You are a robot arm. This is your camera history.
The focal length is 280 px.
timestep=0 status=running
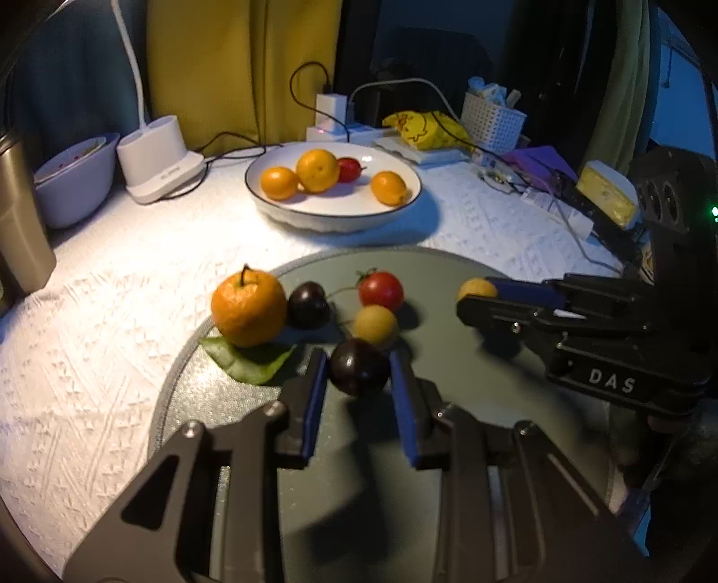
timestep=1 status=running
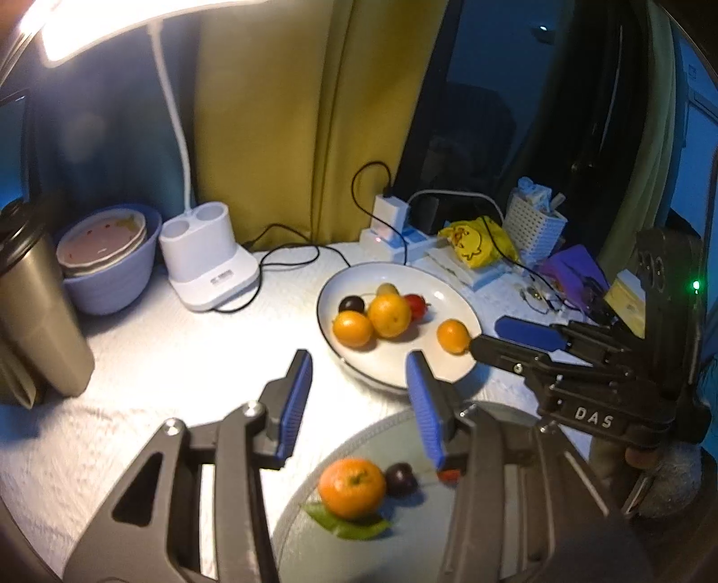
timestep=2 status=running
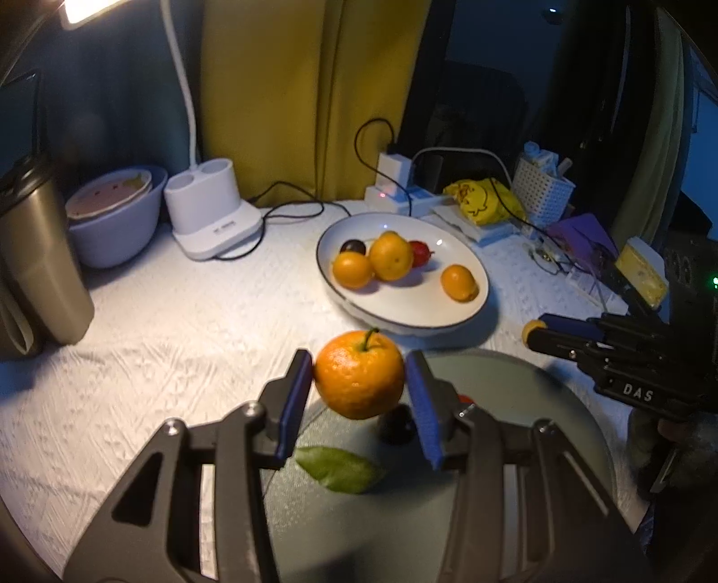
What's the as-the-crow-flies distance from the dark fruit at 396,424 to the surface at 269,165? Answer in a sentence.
The distance is about 33.3 centimetres.

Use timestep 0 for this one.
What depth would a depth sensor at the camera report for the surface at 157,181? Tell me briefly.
Estimated at 24.5 centimetres.

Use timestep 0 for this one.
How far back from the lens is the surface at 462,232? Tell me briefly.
Roughly 26.3 centimetres from the viewpoint.

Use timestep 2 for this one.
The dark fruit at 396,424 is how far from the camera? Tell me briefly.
15.3 centimetres.

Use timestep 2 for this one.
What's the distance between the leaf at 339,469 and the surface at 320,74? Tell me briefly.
Estimated: 38.7 centimetres.

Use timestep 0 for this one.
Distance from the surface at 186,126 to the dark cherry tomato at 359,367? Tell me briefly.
Just about 39.0 centimetres.

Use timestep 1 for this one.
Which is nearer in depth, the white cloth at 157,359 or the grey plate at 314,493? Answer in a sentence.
The grey plate is closer to the camera.

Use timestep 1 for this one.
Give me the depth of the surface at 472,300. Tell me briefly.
36.2 centimetres or so.

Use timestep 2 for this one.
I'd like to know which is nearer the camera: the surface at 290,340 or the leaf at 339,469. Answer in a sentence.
I'd say the leaf at 339,469.

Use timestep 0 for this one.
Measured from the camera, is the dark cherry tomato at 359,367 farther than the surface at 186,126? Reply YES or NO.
NO

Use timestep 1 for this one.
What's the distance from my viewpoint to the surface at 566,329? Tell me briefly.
About 16.4 centimetres.

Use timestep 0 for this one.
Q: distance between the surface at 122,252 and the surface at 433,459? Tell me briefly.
Straight line: 27.9 centimetres.

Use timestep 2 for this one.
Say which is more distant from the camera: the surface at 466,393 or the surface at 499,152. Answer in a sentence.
The surface at 499,152 is the more distant one.

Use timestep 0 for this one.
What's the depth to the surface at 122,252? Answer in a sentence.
That's 18.4 centimetres.

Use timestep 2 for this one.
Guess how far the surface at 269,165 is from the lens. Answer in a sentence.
It's roughly 32.6 centimetres from the lens.

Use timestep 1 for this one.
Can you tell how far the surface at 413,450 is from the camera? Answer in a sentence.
The camera is 19.3 centimetres from the surface at 413,450.

